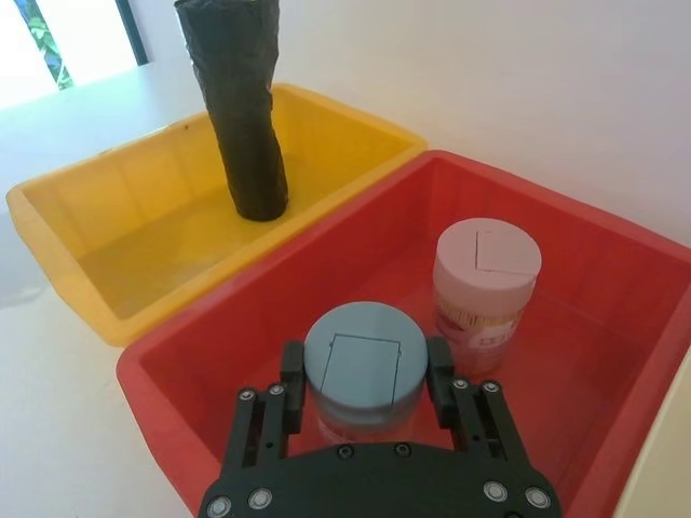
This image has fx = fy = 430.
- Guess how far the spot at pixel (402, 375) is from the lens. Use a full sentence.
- In this image, the depth of the spot at pixel (402, 375) is roughly 6.2 inches.
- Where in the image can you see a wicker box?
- I don't see a wicker box.
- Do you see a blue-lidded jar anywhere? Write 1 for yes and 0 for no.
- 1
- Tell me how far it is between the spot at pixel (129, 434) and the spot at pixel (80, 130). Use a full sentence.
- In the real scene, the spot at pixel (129, 434) and the spot at pixel (80, 130) are separated by 16.7 inches, point to point.
